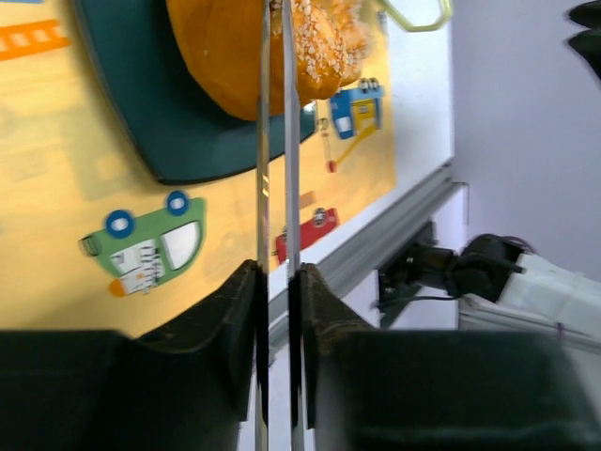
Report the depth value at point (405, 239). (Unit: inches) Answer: roughly 21.9 inches
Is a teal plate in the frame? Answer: yes
